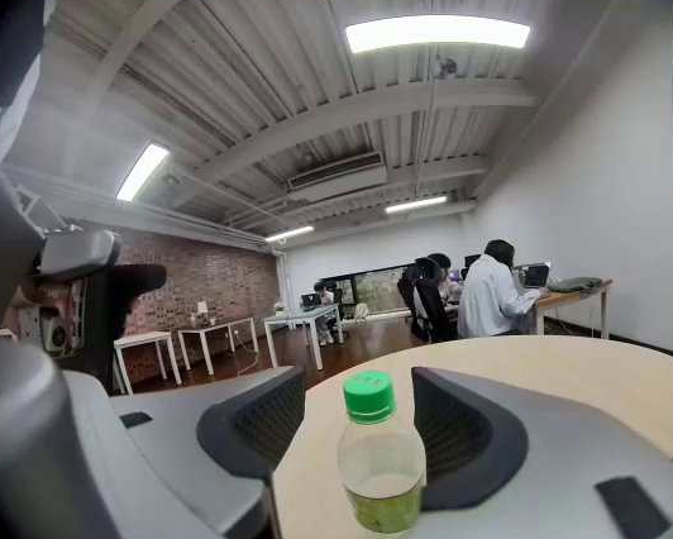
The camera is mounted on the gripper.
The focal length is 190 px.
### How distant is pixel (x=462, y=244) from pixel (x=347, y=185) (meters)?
3.397 meters.

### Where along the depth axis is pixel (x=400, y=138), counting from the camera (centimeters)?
232.4 centimeters.

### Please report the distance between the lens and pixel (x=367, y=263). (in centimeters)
498.9 centimeters.

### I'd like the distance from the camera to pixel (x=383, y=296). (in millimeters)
5080 millimeters.

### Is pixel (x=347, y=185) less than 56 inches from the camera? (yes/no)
No.

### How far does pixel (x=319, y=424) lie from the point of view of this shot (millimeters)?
384 millimeters.

